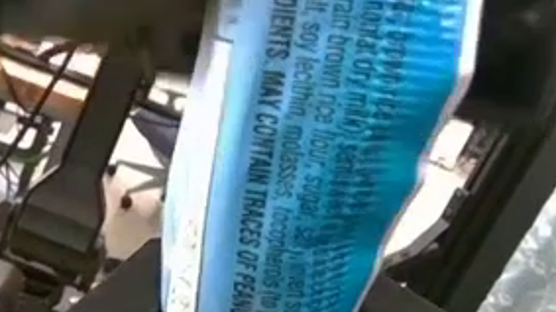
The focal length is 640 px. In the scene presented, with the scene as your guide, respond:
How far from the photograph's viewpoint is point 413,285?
0.645 metres

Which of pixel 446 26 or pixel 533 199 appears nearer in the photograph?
pixel 446 26

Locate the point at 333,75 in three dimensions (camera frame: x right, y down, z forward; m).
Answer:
(0.005, -0.008, 0.067)

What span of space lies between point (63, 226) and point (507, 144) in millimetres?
408

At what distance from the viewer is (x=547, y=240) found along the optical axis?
105.28 inches

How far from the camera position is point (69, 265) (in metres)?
0.535

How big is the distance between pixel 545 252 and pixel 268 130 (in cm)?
283.1

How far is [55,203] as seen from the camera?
0.524 meters

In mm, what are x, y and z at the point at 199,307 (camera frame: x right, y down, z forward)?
(-9, 18, 73)

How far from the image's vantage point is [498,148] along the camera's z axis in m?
0.621

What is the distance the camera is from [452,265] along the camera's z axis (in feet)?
2.105

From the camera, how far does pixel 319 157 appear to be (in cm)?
6.9

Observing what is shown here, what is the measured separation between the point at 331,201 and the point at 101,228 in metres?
0.501

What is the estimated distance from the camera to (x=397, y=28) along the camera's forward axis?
0.067m

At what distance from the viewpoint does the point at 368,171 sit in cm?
7.0

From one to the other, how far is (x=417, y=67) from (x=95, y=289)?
0.048 metres

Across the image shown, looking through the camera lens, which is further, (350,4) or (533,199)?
(533,199)

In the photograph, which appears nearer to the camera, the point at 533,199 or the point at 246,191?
the point at 246,191

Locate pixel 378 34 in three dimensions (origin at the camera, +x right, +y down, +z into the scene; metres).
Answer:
(0.010, -0.012, 0.067)
